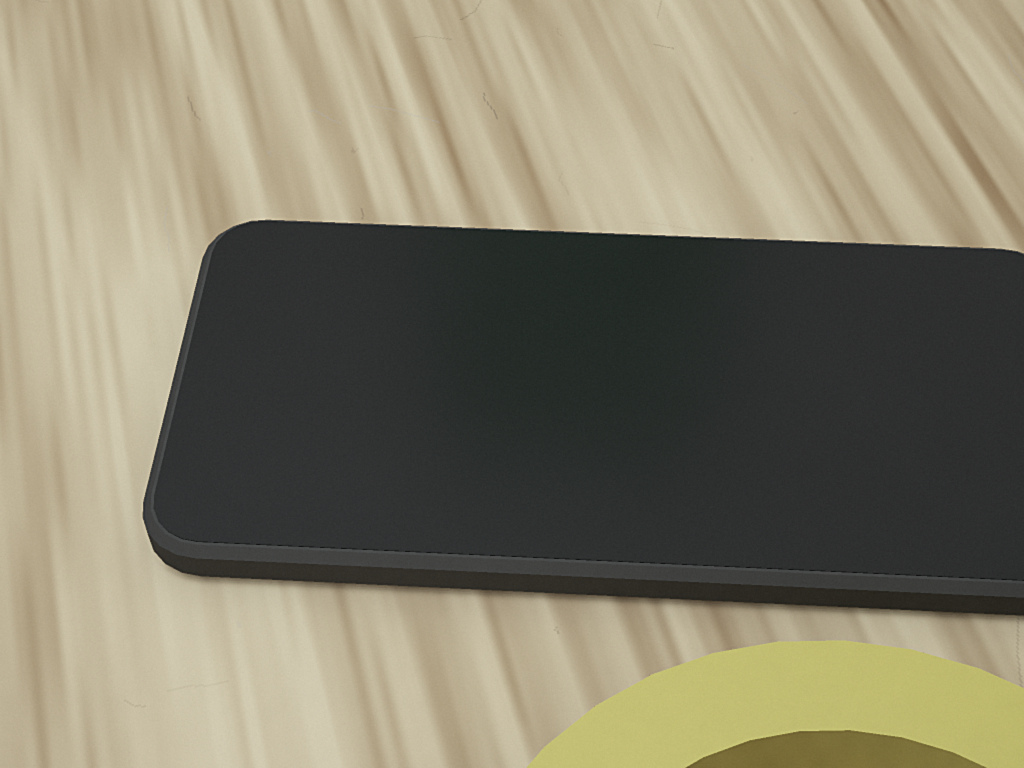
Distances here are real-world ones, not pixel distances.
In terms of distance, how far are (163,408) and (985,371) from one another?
137 mm

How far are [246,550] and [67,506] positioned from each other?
1.37 inches

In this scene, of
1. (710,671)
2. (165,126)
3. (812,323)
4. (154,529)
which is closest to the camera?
(710,671)

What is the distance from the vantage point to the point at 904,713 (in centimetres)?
21.5

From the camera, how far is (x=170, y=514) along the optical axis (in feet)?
0.836

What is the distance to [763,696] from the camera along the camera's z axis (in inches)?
8.54

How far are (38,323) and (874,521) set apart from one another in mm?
147

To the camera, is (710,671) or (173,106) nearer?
(710,671)

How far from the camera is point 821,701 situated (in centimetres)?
21.7

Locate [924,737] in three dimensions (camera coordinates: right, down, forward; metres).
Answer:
(0.053, 0.046, 0.213)

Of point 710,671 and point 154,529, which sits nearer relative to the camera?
point 710,671

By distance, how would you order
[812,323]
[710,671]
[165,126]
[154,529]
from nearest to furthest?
[710,671] → [154,529] → [812,323] → [165,126]

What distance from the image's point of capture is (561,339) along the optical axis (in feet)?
0.910

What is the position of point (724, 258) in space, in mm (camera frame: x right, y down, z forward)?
(37, -22, 289)

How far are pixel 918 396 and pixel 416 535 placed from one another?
0.279ft

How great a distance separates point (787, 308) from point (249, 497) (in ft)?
0.315

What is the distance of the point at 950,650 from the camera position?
249mm

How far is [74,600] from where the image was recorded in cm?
25.5

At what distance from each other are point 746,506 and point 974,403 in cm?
4.4

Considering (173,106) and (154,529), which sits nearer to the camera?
(154,529)

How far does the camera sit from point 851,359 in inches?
10.80

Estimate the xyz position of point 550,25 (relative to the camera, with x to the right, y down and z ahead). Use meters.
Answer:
(0.008, -0.074, 0.343)

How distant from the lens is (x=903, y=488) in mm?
258
